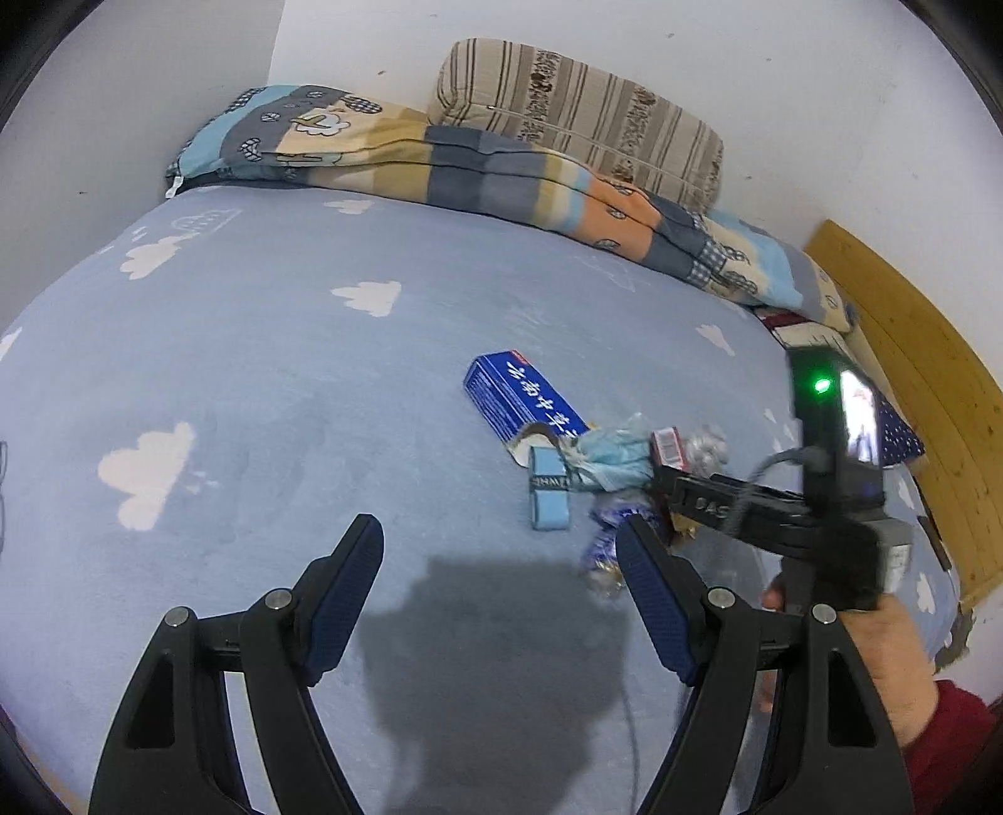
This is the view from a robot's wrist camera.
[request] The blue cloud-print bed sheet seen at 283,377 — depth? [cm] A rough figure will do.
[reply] Around 29 centimetres.
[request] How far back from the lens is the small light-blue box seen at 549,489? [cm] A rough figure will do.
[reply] It's roughly 27 centimetres from the lens.
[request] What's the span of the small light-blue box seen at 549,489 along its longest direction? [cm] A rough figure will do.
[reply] 6 centimetres.
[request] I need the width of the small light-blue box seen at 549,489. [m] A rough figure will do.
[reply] It measures about 0.03 metres.
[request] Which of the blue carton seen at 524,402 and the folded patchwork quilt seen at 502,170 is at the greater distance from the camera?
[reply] The folded patchwork quilt, it's more distant.
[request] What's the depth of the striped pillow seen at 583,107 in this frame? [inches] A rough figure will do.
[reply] Somewhere near 27 inches.
